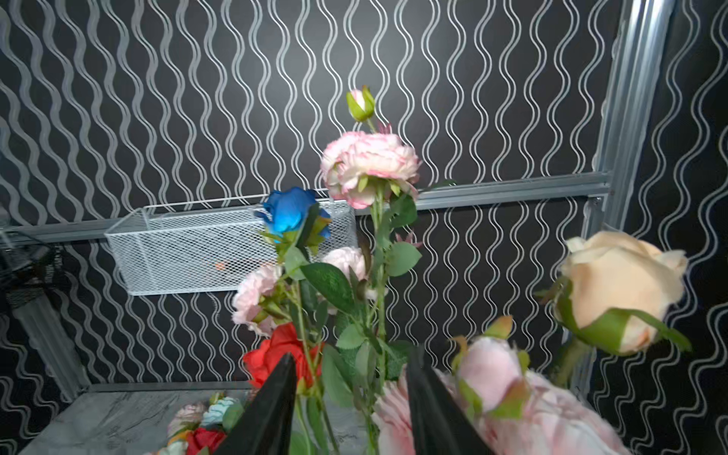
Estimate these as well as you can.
Which has more distance from the camera: the peach rose at (623, 292) or point (547, 107)? Tell me briefly.
Answer: Point (547, 107), it's more distant.
Depth to point (127, 408), please. Tell me briefly.
Answer: It's roughly 0.580 m from the lens.
0.2 m — is point (175, 291) closer than that to the camera?
Answer: No.
